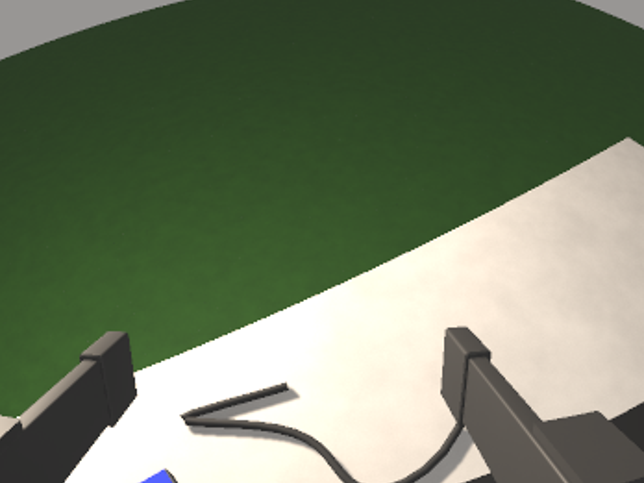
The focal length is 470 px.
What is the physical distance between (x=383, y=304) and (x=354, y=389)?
0.07 meters

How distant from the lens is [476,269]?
0.32 m

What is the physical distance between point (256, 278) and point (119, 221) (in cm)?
61.3

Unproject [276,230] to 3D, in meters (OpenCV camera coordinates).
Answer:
(-0.150, -0.036, 1.535)

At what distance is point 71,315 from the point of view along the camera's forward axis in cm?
128.7

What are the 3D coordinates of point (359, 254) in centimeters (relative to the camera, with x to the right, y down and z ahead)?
(11.8, 4.0, 144.3)

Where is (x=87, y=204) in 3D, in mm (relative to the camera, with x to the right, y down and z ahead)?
(-923, -140, 1679)

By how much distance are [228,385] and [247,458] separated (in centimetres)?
4.7

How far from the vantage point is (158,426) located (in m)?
0.24

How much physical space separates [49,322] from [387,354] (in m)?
1.34

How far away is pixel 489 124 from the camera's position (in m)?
1.99

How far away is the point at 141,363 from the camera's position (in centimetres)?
117.2

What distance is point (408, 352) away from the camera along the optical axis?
10.73 inches

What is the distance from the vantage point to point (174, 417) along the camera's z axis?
0.802ft

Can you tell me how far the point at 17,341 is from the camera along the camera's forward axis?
120.8 cm

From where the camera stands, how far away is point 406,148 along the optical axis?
1856 millimetres
